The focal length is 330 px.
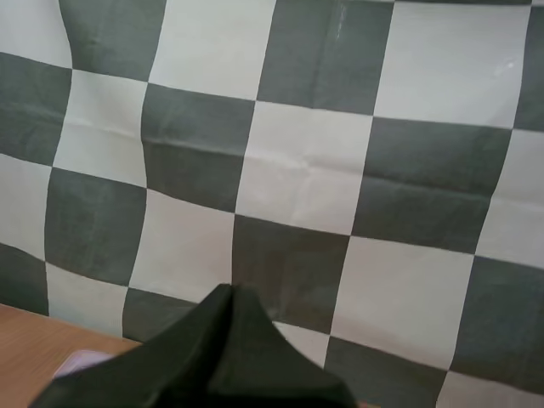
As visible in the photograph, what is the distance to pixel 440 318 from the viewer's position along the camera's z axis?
0.425 meters

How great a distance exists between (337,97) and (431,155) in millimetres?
138

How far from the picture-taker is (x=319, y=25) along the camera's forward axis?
43.3 centimetres

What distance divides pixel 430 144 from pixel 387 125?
0.187 feet

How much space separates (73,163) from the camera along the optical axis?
51.3 cm

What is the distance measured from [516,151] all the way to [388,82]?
17.3 cm

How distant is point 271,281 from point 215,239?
3.96 inches

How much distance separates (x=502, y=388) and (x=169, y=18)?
0.669 metres

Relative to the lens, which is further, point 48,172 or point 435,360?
point 48,172

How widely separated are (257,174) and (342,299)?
0.207 meters

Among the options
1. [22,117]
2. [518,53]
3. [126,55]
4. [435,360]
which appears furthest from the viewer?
[22,117]

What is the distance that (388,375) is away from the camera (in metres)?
0.451

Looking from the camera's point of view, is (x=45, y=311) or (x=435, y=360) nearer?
(x=435, y=360)

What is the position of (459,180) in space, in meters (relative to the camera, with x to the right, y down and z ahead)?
(0.227, -0.033, 0.400)

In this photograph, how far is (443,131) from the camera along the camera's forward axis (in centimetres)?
39.9

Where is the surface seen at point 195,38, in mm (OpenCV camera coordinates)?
(-109, -236, 456)

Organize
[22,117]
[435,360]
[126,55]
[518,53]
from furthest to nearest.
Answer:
[22,117] > [126,55] > [435,360] > [518,53]

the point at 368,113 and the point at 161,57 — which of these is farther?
the point at 161,57

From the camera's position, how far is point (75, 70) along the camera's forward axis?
49.7 cm

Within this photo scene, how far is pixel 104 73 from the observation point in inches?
18.92

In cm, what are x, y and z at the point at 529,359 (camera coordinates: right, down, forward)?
(31.8, 19.0, 40.6)

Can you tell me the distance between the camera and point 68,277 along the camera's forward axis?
0.522 meters

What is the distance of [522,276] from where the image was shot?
402 mm
